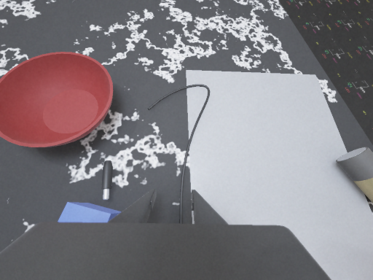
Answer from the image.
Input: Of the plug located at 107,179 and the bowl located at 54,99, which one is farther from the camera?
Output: the bowl
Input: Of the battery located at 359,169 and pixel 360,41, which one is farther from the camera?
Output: pixel 360,41
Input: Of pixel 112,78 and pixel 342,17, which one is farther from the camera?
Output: pixel 342,17
